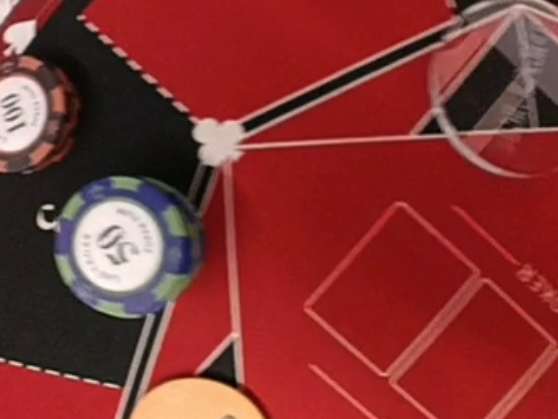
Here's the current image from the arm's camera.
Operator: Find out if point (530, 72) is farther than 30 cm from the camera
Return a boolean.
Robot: false
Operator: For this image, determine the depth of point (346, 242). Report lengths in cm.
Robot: 18.2
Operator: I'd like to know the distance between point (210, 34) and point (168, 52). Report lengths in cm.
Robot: 1.6
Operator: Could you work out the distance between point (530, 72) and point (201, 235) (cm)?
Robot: 11.8
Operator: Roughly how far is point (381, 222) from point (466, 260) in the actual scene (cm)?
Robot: 3.1
